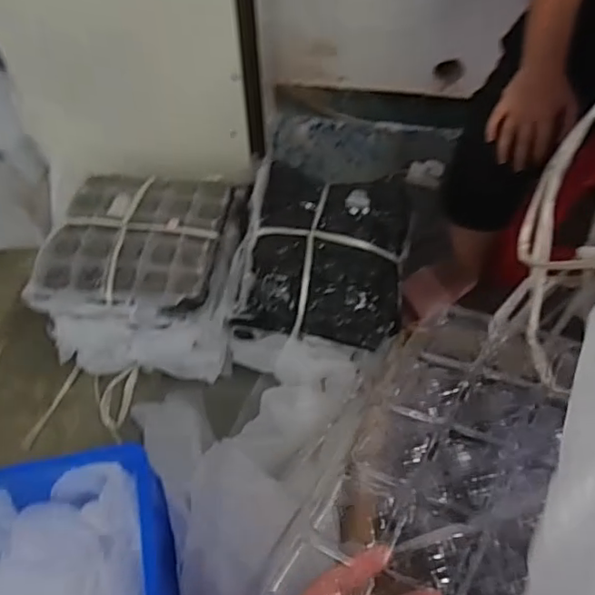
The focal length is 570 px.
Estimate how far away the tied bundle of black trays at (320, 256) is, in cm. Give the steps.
Opposite edges: (274, 160), (249, 340)
Physical size ≈ 34.7 cm
Size in pixels = √((274 − 249)² + (340 − 160)²) = 182 px
Depth = focal length × physical size / size in pixels = 570 × 34.7 / 182 = 108.7 cm
